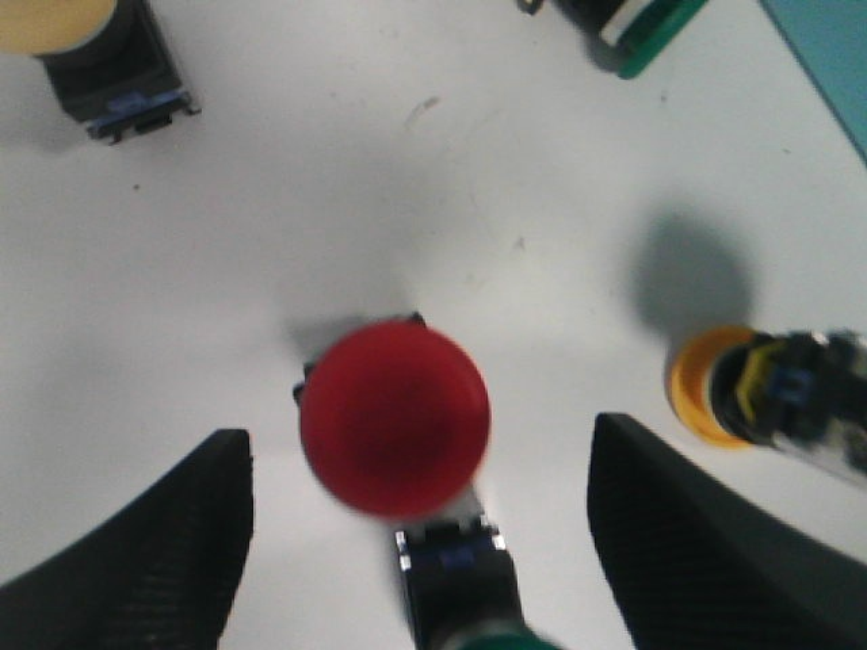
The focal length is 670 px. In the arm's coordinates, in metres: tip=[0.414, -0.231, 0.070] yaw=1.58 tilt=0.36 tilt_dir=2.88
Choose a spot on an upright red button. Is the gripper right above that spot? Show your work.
Upright red button: pixel (393, 417)
Spot straight below the gripper: (417, 458)
Error right in the picture ≈ -0.006 m
Error up in the picture ≈ 0.008 m
Picture right, in the arm's axes = (cos(yaw), sin(yaw)) = (cos(1.58), sin(1.58)) = (-0.009, 1.000)
Picture up, in the arm's axes = (-sin(yaw), cos(yaw)) = (-1.000, -0.009)
Move = error right × picture right + error up × picture up = -0.006 × (-0.009, 1.000) + 0.008 × (-1.000, -0.009) = (-0.008, -0.006) m
Target = tip + move = (0.414, -0.231) + (-0.008, -0.006) = (0.406, -0.237) m
Distance to move = √((-0.008)² + (-0.006)²) = 0.010 m
Lined up (within 0.02 m)? 0.010 < 0.02, so yes
